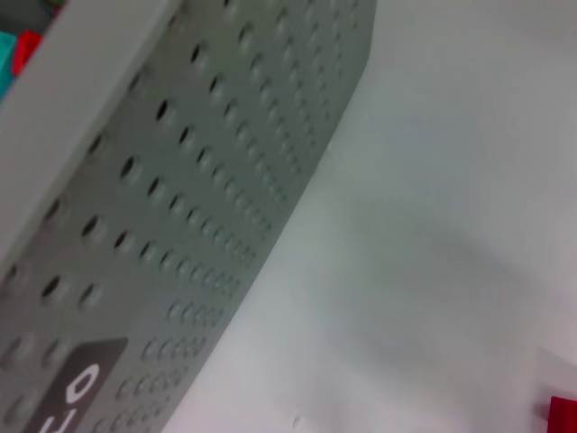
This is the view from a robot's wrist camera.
Checking: how far is the block near (565, 416) from my camera right now?
Answer:
approx. 175 mm
which is deeper pixel (325, 363) or the bin wall near (190, 180)
Answer:
pixel (325, 363)
distance from camera to pixel (356, 353)?
Answer:
approx. 198 mm
Please identify which of pixel (144, 96) and pixel (309, 230) is nearest the camera.
Answer:
pixel (144, 96)
Which has more distance from the camera: pixel (179, 335) or pixel (325, 322)?
Answer:
pixel (325, 322)
How much distance lies between the block near (565, 416) and the bin wall near (190, 180), point to point?
Answer:
approx. 147 mm
What is the distance between the camera and pixel (391, 244)?
Answer:
approx. 203 mm
How far is it from pixel (391, 244) over to pixel (325, 322)?
Answer:
approx. 38 mm
